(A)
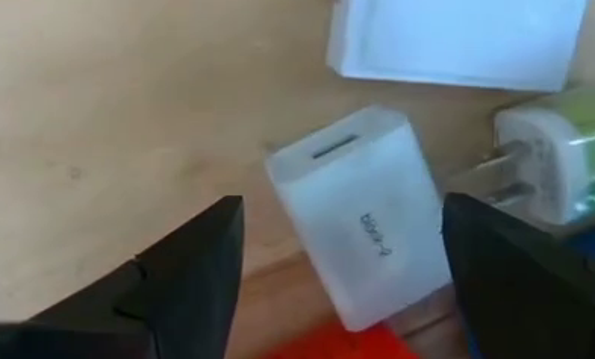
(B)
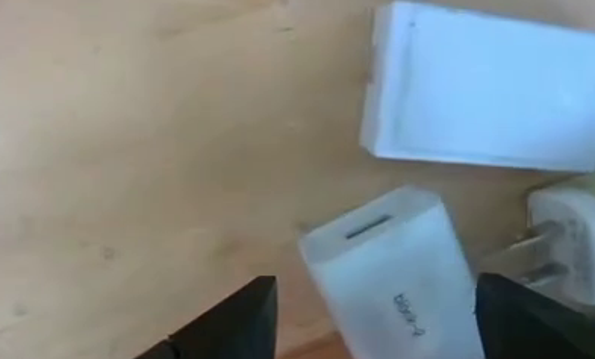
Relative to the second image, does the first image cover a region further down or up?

down

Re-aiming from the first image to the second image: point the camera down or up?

up

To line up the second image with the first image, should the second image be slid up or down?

up

